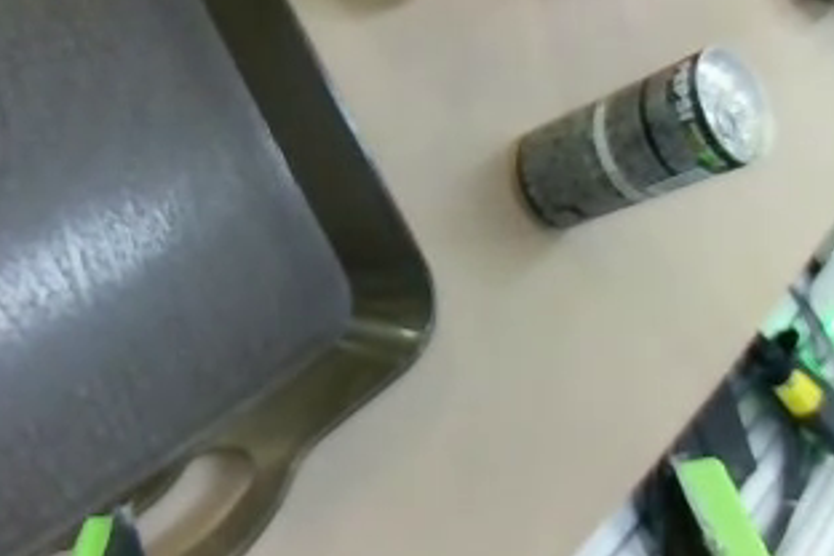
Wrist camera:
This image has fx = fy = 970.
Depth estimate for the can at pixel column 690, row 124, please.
About 368 mm.
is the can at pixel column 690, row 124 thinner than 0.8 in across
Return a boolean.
false
